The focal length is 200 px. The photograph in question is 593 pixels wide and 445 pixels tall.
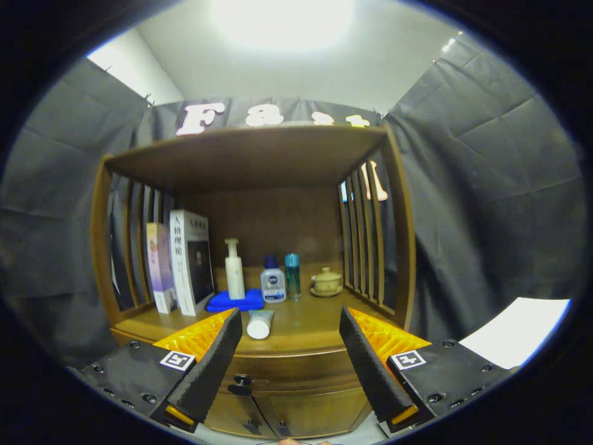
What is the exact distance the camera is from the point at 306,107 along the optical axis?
49.46 inches

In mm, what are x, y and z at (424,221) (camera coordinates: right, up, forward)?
(668, 13, 913)

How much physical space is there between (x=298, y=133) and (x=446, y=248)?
904mm

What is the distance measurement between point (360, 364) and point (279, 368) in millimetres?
224

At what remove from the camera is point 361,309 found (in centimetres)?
38.9

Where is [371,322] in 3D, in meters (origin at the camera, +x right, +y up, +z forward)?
(0.049, -0.074, 0.109)

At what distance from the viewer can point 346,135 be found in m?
0.313

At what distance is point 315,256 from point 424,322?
2.491 ft

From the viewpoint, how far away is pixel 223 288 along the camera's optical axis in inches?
22.16

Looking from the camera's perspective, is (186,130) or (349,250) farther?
(186,130)

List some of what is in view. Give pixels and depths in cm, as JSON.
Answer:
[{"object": "pump bottle", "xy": [233, 268], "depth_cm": 48.5}, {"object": "drawer", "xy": [290, 371], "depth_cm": 22.4}, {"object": "blue cloth", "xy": [226, 303], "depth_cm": 41.9}, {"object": "countertop", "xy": [309, 324], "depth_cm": 34.5}, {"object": "white tube", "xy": [260, 324], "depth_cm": 29.5}, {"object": "lidded cup", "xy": [325, 282], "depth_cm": 49.8}]

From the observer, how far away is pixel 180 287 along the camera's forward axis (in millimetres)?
374

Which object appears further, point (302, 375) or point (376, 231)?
point (376, 231)

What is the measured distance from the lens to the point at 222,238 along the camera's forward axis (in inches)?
23.47

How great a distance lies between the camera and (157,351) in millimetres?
57

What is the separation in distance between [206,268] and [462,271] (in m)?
1.018

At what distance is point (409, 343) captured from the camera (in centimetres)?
7.6

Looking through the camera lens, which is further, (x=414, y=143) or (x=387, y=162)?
(x=414, y=143)
